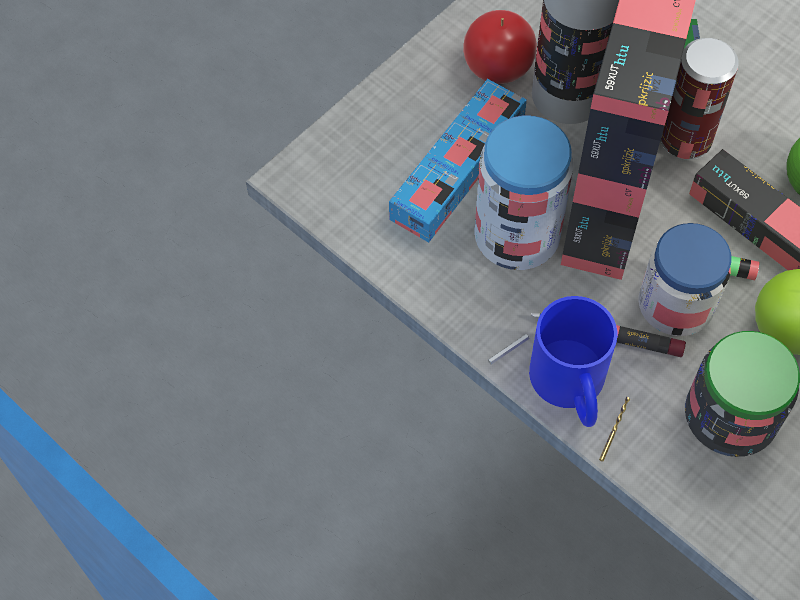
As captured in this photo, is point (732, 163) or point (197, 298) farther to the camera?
point (197, 298)

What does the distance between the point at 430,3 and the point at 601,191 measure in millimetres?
1494

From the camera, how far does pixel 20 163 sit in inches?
96.62

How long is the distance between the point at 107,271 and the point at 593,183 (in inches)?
52.60

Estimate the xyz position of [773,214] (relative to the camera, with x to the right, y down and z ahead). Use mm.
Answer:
(355, -81, 1310)

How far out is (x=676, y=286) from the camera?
1.216 m

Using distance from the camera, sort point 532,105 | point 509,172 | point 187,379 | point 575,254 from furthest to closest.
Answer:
point 187,379 → point 532,105 → point 575,254 → point 509,172

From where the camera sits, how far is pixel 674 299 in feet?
4.037

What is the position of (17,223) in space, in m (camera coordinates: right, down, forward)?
(-0.665, -0.133, 2.396)

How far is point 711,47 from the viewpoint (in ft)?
4.210

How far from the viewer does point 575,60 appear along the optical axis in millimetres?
1315

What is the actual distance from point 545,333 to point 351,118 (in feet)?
1.061

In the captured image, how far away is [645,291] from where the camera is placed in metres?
1.270

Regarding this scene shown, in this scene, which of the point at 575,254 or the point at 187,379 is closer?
the point at 575,254

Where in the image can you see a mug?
[573,343]

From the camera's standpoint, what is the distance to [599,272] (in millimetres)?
1321

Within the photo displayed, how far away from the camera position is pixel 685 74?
127.9cm

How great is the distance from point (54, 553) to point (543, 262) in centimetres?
112.4
